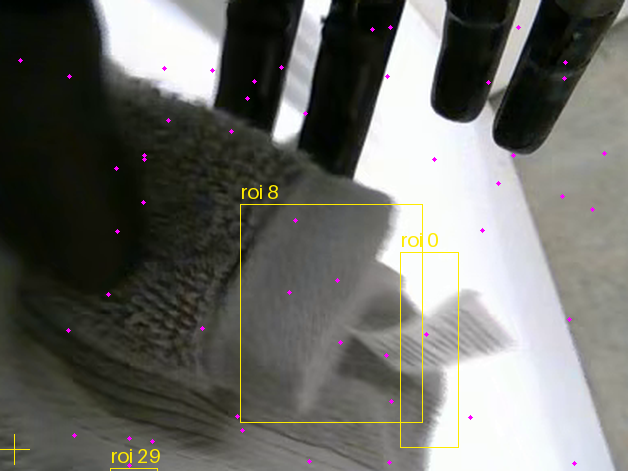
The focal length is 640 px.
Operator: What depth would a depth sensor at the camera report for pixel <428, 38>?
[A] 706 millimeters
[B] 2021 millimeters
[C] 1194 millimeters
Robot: [A] 706 millimeters
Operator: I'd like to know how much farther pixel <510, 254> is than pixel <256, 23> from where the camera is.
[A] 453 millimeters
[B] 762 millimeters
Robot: [A] 453 millimeters
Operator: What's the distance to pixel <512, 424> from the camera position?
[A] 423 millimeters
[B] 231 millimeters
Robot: [A] 423 millimeters
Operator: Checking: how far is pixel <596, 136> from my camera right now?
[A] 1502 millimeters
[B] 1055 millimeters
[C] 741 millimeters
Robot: [C] 741 millimeters
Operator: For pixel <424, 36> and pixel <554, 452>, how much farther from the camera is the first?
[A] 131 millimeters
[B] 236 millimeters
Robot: [B] 236 millimeters
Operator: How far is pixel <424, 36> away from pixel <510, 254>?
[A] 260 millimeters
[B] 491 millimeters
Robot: [A] 260 millimeters
